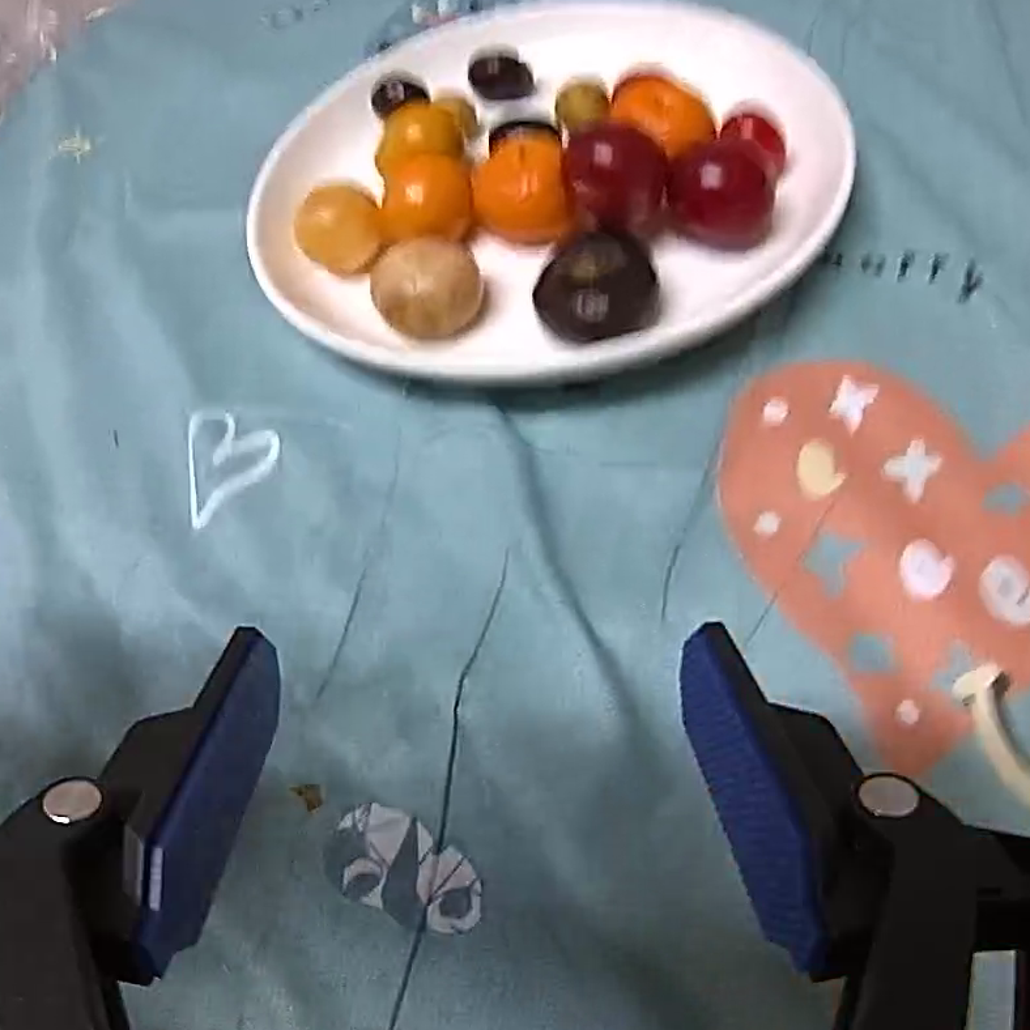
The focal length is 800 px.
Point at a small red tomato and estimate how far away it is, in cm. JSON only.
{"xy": [614, 170], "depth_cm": 26.6}
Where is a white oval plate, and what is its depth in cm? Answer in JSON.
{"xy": [716, 51], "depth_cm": 34.2}
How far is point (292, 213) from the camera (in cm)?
34.2
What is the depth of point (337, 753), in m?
0.220
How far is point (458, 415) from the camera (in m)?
0.278
